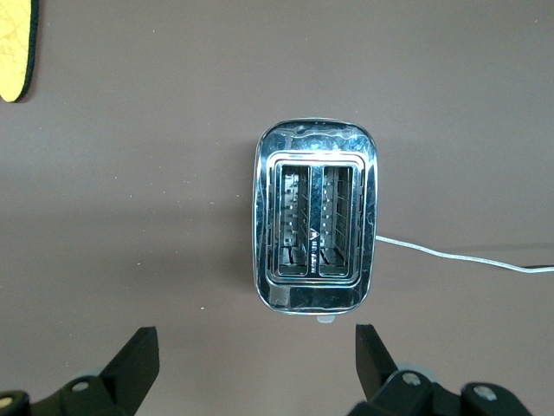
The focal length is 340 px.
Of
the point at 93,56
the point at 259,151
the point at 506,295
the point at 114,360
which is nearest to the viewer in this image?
the point at 114,360

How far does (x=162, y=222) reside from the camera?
59.7 cm

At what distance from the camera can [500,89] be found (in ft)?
1.870

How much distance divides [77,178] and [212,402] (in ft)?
1.590

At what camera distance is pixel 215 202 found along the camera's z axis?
1.949 ft

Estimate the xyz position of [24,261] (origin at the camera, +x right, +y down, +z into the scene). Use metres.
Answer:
(-0.463, 0.094, 0.603)

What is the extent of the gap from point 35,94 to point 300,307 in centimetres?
57.3

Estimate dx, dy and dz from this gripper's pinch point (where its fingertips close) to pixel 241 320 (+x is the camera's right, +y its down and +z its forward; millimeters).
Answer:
(-59, 145, 454)

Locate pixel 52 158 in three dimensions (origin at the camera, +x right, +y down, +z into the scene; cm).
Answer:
(-39.9, -9.0, 58.4)

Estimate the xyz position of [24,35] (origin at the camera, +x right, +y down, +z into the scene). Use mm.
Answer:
(-424, -289, 554)

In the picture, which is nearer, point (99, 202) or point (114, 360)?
point (114, 360)

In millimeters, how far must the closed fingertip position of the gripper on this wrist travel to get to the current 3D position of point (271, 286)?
267

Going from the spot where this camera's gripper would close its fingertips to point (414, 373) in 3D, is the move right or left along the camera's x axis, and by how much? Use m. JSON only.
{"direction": "right", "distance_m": 0.054}

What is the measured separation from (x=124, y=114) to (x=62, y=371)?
494 millimetres

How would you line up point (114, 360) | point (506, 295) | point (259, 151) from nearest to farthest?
point (114, 360)
point (259, 151)
point (506, 295)

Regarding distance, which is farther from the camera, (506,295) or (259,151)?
(506,295)

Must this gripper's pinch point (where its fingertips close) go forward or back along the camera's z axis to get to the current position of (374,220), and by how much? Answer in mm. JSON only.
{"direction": "forward", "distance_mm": 260}

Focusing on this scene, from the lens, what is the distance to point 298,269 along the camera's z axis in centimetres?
44.1

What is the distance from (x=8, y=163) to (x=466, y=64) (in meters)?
0.813

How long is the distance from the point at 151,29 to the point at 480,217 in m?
0.660

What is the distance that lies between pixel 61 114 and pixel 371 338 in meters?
0.647

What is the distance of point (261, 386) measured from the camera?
0.632m

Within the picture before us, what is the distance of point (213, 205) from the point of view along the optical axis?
595 mm

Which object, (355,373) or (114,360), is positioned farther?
(355,373)

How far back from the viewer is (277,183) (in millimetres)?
411

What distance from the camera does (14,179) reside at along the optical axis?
1.926ft

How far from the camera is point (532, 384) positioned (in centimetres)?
62.9
